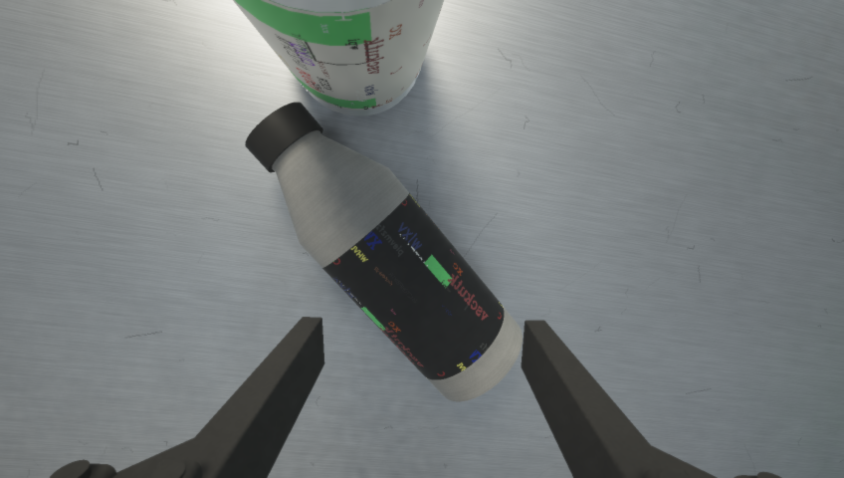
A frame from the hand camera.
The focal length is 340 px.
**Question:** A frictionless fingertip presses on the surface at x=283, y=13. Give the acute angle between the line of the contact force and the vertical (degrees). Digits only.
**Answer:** 90

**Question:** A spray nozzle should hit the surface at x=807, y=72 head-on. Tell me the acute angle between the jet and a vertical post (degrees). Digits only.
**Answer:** 0

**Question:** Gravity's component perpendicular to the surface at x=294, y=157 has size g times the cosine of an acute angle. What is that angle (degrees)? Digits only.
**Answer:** 24

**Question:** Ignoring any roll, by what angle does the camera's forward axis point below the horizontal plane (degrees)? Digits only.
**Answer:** 79

